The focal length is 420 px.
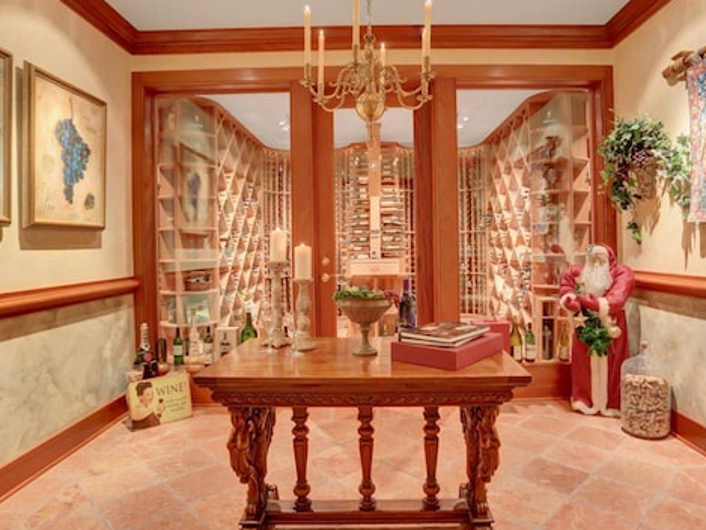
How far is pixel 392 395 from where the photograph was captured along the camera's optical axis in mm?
1397

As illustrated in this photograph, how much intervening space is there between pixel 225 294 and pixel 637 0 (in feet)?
11.6

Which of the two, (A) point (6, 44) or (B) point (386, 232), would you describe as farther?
(B) point (386, 232)

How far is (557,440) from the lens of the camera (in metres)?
2.39

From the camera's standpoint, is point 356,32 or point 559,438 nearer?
point 356,32

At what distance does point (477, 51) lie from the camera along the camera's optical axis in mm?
2959

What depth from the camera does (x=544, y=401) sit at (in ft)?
9.73

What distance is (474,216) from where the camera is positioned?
3.23 metres

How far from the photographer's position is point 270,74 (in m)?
3.08

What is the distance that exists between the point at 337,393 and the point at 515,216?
245 centimetres

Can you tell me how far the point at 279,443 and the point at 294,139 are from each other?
6.77ft

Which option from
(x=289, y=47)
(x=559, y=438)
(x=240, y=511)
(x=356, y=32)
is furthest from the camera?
(x=289, y=47)

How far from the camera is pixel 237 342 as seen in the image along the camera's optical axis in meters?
3.32

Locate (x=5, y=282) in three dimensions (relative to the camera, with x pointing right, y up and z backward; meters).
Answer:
(-1.67, -0.08, -2.16)

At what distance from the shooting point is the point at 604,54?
114 inches

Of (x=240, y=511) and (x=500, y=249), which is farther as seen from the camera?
(x=500, y=249)

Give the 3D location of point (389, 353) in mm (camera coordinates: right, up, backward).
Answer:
(148, -346, -1653)

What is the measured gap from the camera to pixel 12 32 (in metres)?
2.18

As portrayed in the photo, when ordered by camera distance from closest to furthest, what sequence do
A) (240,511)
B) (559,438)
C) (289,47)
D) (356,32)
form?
1. (356,32)
2. (240,511)
3. (559,438)
4. (289,47)

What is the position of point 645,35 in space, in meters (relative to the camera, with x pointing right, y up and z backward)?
(1.90, 1.50, -2.55)

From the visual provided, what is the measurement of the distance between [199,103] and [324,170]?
1.13m

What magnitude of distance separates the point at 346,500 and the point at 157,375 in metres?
1.85

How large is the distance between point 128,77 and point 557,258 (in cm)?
345
